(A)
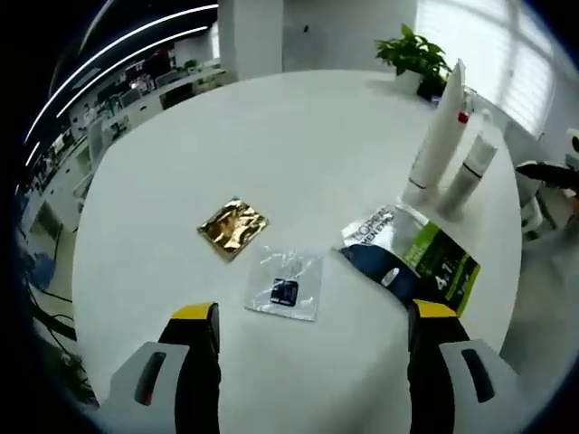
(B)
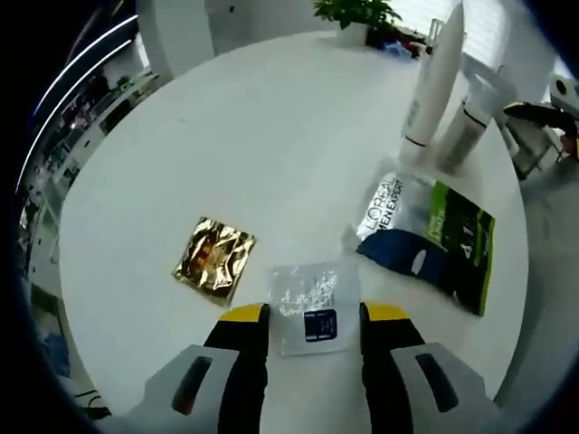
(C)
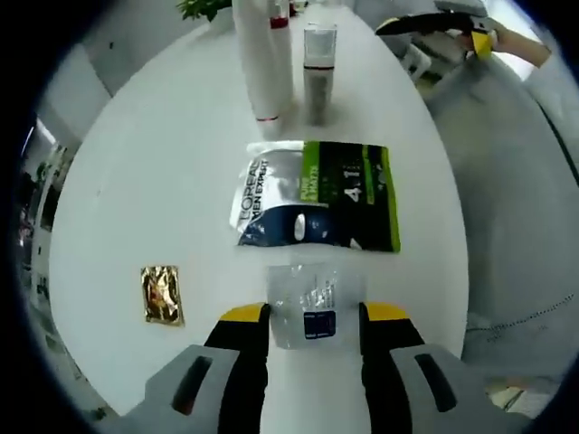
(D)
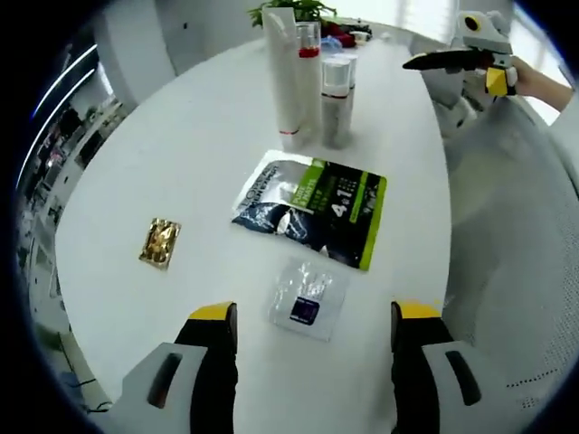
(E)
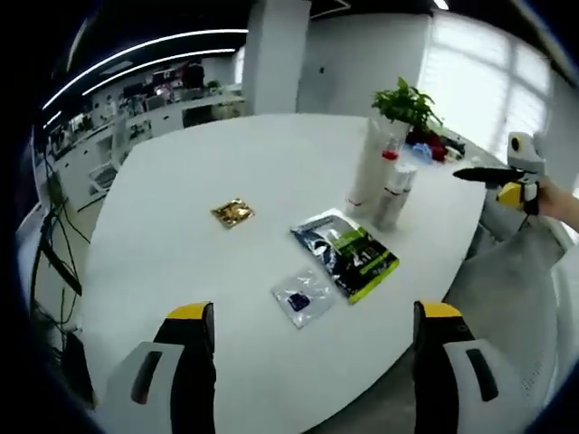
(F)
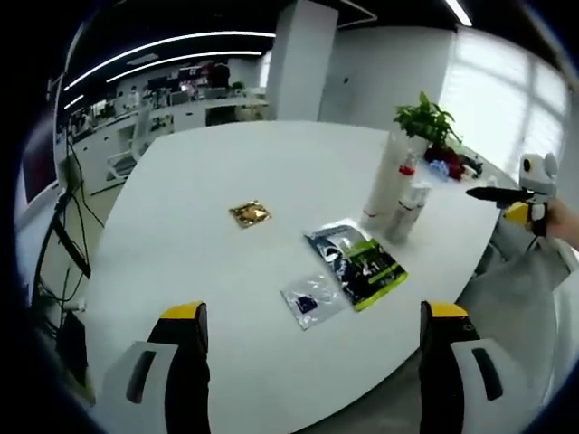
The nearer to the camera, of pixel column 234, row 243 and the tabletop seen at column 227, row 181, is pixel column 234, row 243.
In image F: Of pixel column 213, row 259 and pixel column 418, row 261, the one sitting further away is pixel column 418, row 261.
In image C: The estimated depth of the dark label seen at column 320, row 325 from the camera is 12 cm.
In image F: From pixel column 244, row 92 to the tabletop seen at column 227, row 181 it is 501 cm.
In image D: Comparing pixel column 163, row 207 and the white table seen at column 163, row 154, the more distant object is the white table seen at column 163, row 154.
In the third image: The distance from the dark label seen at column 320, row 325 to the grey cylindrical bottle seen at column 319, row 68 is 21 cm.
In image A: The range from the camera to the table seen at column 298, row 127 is 34 cm.
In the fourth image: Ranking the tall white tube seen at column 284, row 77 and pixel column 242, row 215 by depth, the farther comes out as pixel column 242, row 215.
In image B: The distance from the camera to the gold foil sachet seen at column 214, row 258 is 14 cm.
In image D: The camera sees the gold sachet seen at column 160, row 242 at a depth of 19 cm.
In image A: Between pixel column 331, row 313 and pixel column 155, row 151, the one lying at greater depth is pixel column 155, row 151.
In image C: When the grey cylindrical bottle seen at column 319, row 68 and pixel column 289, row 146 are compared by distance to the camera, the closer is the grey cylindrical bottle seen at column 319, row 68.
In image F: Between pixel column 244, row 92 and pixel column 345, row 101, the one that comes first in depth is pixel column 345, row 101.
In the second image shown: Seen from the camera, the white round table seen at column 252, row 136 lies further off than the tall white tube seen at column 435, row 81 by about 12 cm.
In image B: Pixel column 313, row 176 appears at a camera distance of 18 cm.
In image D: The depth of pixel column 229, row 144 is 26 cm.
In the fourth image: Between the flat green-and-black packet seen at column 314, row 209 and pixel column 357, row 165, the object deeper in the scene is pixel column 357, row 165.
